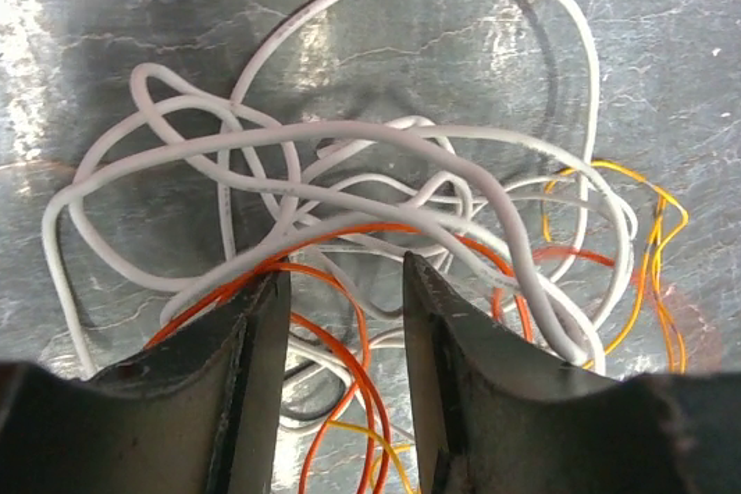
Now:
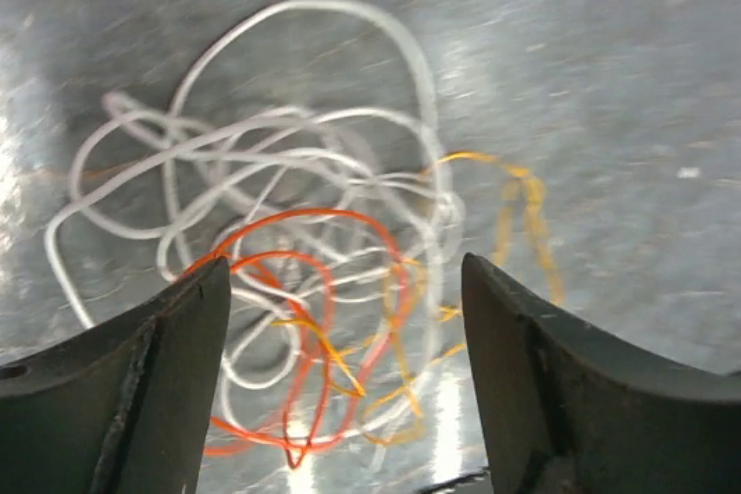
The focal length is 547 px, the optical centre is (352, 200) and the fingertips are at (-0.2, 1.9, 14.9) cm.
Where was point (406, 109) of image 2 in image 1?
[555, 118]
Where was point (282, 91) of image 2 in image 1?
[390, 79]
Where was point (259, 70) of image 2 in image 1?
[363, 46]
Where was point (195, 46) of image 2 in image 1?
[280, 1]
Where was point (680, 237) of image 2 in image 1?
out of view
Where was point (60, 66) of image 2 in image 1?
[76, 12]
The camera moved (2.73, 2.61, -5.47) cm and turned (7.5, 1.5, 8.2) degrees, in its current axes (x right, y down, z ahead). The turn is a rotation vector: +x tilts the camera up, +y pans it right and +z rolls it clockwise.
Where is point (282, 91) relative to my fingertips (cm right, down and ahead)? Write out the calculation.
Same point in image 1: (390, 79)
Lens distortion: small
With the camera's turn undone = (390, 79) rotated by (-7.5, -1.5, -8.2) degrees = (363, 149)
Parallax in x = 363 - 282 = 81 px
Pixels from centre = 363 - 352 = 11 px
Depth = (focal length * move right - pixels from centre * move ahead) / parallax = (547 * 2.73 - 11 * (-5.47)) / 81 = (1493.31 - (-60.17)) / 81 = 1553.48 / 81 = 19.2 cm
Right of the camera = (x - centre x) * depth / focal length = (282 - 352) * 19.2 / 547 = -2.5 cm
Down from the camera = (y - centre y) * depth / focal length = (91 - 200) * 19.2 / 547 = -3.8 cm
From the fingertips = (right, down, depth) - fingertips = (-2.5, -3.8, 19.2) - (-0.2, 1.9, 14.9) = (-2.3, -5.7, 4.3) cm
Would the fingertips close on that exact spot? no
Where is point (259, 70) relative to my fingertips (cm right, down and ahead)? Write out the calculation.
Same point in image 1: (363, 46)
Lens distortion: small
With the camera's turn undone = (363, 46) rotated by (-7.5, -1.5, -8.2) degrees = (332, 122)
Parallax in x = 332 - 259 = 73 px
Pixels from centre = 332 - 352 = -20 px
Depth = (focal length * move right - pixels from centre * move ahead) / parallax = (547 * 2.73 - (-20) * (-5.47)) / 73 = (1493.31 - 109.4) / 73 = 1383.91 / 73 = 19.0 cm
Right of the camera = (x - centre x) * depth / focal length = (259 - 352) * 19.0 / 547 = -3.2 cm
Down from the camera = (y - centre y) * depth / focal length = (70 - 200) * 19.0 / 547 = -4.5 cm
From the fingertips = (right, down, depth) - fingertips = (-3.2, -4.5, 19.0) - (-0.2, 1.9, 14.9) = (-3.0, -6.4, 4.1) cm
Would the fingertips close on that exact spot? no
